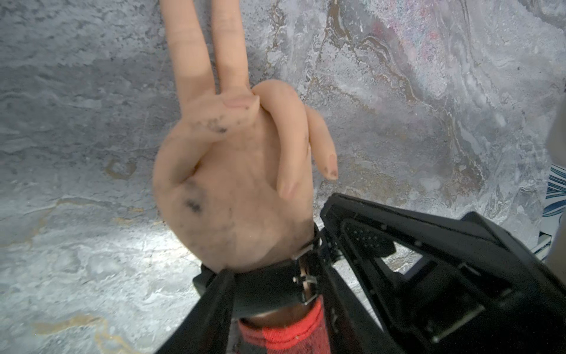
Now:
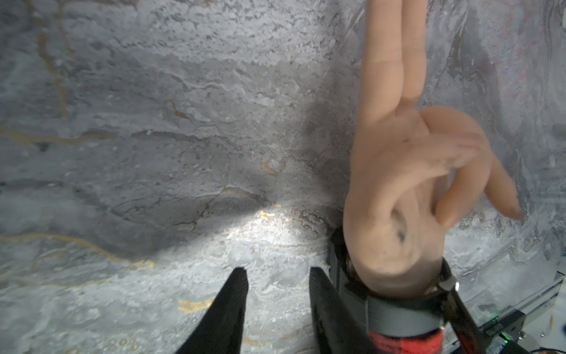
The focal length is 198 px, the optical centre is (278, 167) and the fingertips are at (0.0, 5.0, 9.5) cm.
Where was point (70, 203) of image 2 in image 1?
out of view
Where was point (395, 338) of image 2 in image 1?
[256, 327]
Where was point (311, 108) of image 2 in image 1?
[153, 103]
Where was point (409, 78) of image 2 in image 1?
[222, 56]
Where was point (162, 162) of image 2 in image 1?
out of view
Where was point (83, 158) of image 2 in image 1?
out of view
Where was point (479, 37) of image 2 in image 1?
[363, 1]
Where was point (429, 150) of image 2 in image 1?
[193, 115]
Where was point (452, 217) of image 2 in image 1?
[283, 185]
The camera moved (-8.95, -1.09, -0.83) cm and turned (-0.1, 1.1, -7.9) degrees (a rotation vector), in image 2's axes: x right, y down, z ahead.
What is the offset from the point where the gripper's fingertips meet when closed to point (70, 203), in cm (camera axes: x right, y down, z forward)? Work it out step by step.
Match in image 1: out of view, so can't triangulate
Depth ~ 8.7 cm
Right of the camera = (x - centre x) * depth / focal length = (70 - 278) * 8.7 / 198 = -9.1 cm
Down from the camera = (y - centre y) * depth / focal length = (203 - 167) * 8.7 / 198 = 1.6 cm
Offset = (right, down, depth) - fingertips = (-9.1, 1.6, 8.7) - (0.0, 5.0, 9.5) = (-9.1, -3.4, -0.8) cm
Is that point where the fingertips would close? no
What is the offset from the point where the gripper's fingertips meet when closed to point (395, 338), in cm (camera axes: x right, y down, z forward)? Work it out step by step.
Match in image 1: (256, 327)
Lens distortion: small
Without the rotation = (256, 327) rotated by (0.1, -1.1, 7.9) degrees = (230, 322)
Disparity in x = 230 - 395 = -165 px
Pixels from centre = 230 - 278 = -48 px
Depth = (focal length * move right - pixels from centre * move ahead) / disparity = (198 * (-8.95) - (-48) * (-0.83)) / (-165) = (-1772.1 - 39.84) / (-165) = -1811.94 / (-165) = 11.0 cm
Right of the camera ~ 6.5 cm
Down from the camera ~ 8.9 cm
Offset = (right, down, depth) - fingertips = (6.5, 8.9, 11.0) - (0.0, 5.0, 9.5) = (6.5, 3.9, 1.5) cm
Is that point where the fingertips would close? no
